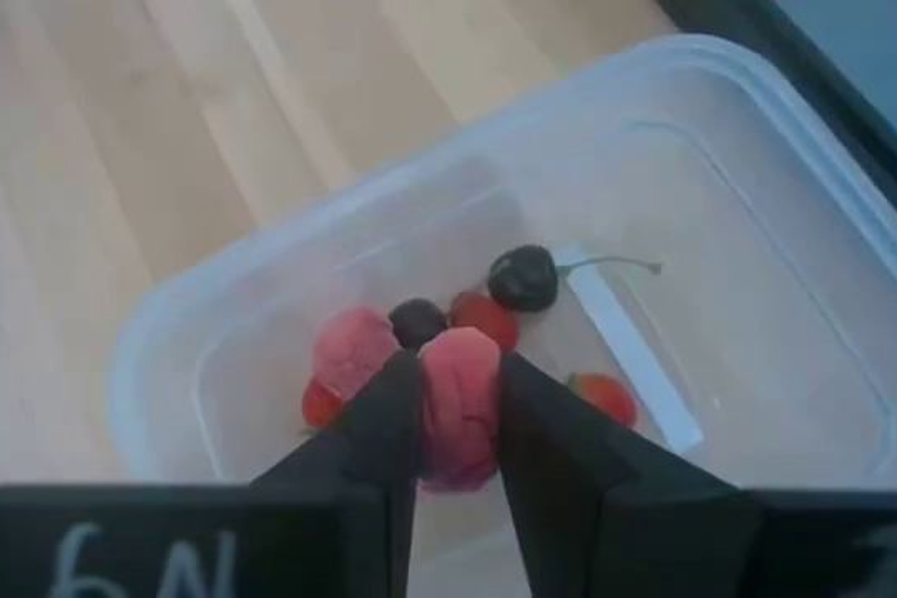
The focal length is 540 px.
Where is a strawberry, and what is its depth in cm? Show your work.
Pixel: (477, 313)
Opposite edges: (454, 304), (517, 333)
Span in the image = √((517 - 454)² + (333 - 304)²) = 69 px
True span ≈ 2.3 cm
Depth = focal length × true span / span in the image = 540 × 2.3 / 69 = 18.0 cm
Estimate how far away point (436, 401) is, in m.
0.099
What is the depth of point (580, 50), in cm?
22.2
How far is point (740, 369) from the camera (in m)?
0.186
